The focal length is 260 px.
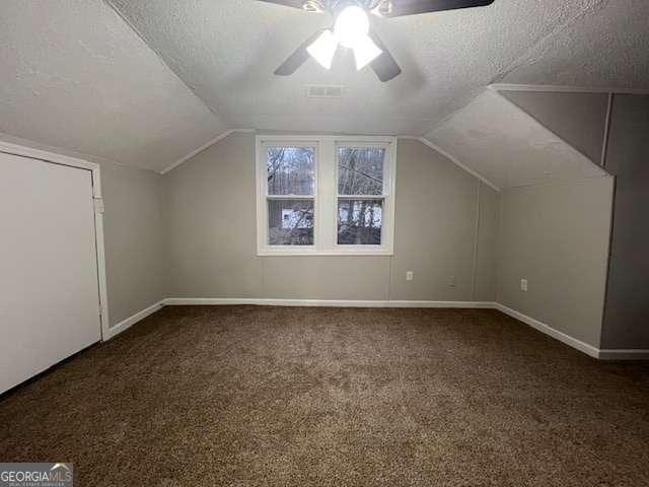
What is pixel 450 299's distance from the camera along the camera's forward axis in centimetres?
356

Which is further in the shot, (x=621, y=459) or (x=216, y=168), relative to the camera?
(x=216, y=168)

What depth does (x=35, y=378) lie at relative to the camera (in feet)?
6.36

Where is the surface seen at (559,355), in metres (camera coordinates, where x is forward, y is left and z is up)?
(2.34, -2.10, -1.00)

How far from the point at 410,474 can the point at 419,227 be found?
2.74 m

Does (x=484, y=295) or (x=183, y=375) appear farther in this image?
(x=484, y=295)

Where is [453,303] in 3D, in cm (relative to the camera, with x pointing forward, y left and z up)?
(355, -175, -82)

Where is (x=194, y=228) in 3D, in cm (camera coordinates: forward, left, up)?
(347, 173, 19)

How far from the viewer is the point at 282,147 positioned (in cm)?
350

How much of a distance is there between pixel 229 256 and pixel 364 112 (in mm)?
2407

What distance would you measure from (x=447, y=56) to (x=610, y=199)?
6.07 ft

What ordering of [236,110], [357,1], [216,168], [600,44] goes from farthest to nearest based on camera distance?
[216,168], [236,110], [600,44], [357,1]

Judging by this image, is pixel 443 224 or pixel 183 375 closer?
pixel 183 375

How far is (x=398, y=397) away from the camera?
5.87 feet

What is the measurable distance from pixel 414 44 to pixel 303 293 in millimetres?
2852

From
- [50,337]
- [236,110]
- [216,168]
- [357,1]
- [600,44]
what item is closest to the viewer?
[357,1]

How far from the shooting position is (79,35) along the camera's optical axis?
140 cm

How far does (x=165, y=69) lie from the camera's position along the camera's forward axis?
188cm

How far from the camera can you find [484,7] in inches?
52.6

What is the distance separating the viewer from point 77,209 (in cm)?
229

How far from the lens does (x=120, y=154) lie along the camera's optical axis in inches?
102

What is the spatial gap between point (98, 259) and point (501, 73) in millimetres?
3767

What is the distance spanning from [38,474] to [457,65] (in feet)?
10.9
